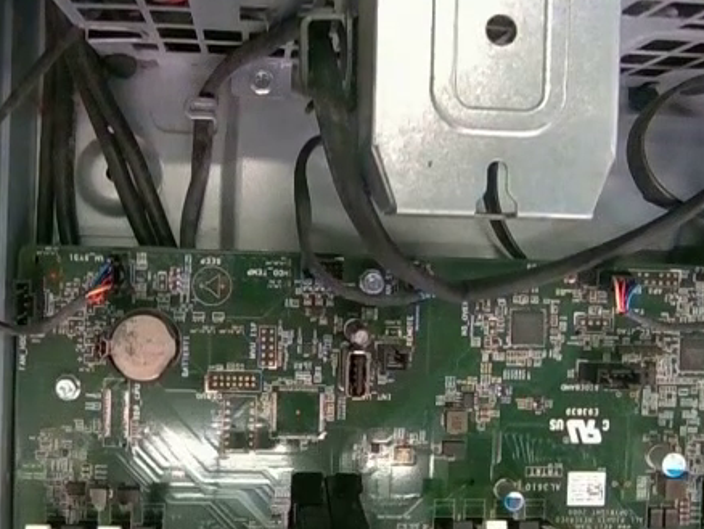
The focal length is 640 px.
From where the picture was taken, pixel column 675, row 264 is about 22 cm away.
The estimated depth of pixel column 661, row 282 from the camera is 22 cm.
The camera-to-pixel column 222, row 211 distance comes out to 21 cm.
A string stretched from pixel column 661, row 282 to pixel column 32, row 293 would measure 20 cm.
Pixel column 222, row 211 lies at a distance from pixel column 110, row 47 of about 6 cm.
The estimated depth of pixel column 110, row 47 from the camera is 19 cm.
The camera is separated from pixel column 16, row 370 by 19 cm.
